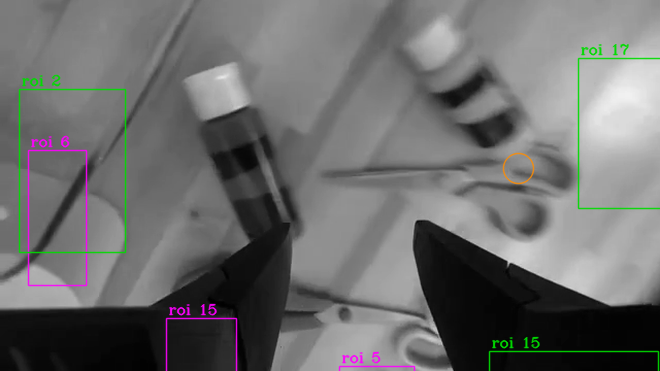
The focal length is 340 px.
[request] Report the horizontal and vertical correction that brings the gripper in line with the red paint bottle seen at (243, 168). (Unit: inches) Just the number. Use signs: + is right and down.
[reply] [-2.1, -0.1]
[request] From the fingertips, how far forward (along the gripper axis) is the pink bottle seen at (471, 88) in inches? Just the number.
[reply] 3.9
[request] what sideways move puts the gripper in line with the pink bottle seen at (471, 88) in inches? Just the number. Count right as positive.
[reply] +2.7
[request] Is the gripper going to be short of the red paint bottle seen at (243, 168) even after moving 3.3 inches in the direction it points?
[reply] no
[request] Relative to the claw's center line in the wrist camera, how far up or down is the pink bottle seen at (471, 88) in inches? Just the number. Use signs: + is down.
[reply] -1.6
